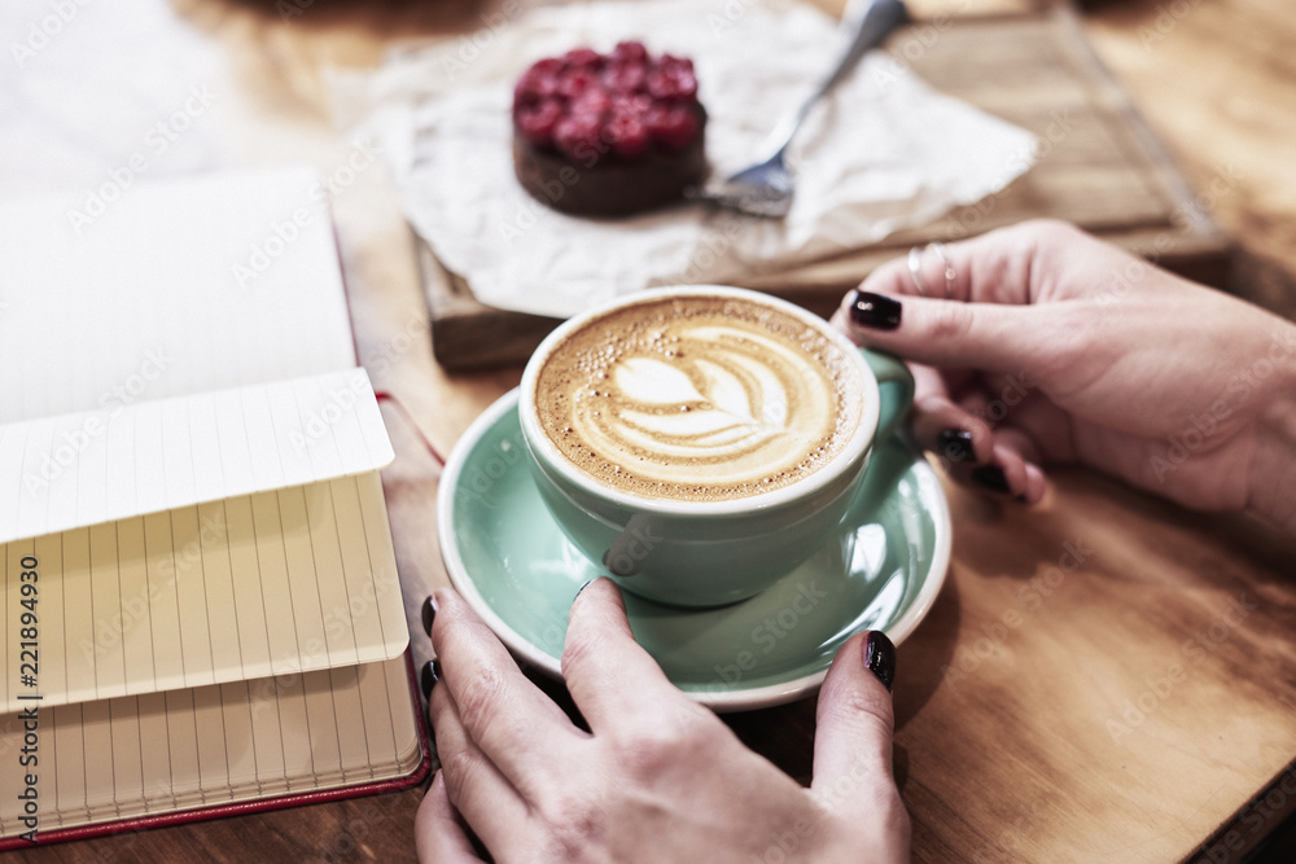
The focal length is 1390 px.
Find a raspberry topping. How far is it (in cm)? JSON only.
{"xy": [609, 102], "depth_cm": 57.7}
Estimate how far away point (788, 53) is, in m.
0.685
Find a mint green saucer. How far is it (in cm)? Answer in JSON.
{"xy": [694, 639], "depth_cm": 39.8}
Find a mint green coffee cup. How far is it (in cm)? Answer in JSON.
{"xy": [701, 433], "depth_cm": 39.8}
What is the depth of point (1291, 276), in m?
0.555
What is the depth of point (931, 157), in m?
0.612
